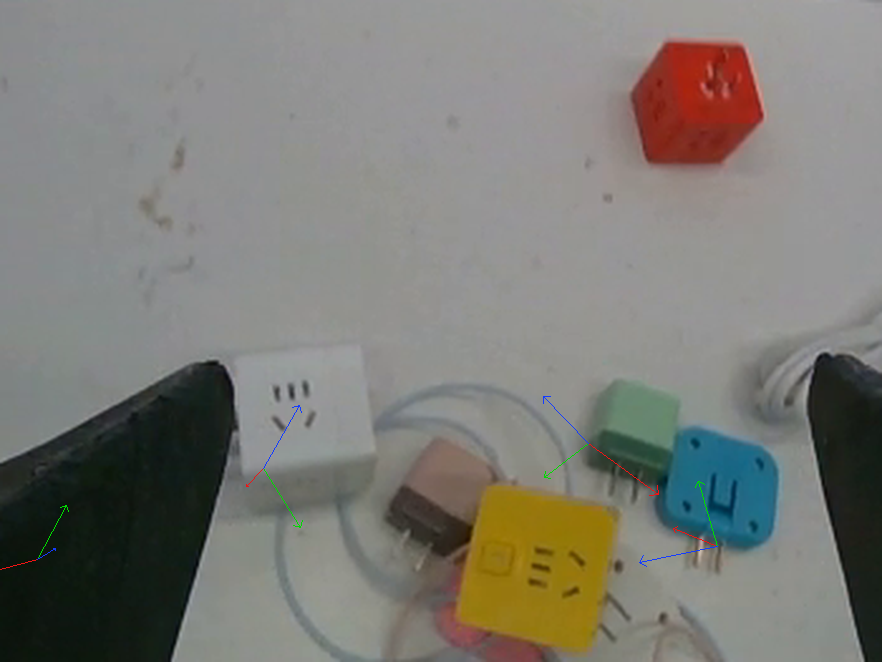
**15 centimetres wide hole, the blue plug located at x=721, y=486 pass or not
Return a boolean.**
True

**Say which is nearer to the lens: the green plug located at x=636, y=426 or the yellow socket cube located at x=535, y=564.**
The yellow socket cube

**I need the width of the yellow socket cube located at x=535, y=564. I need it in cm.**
5.9 centimetres

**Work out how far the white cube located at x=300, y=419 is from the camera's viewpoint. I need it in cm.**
43.8 centimetres

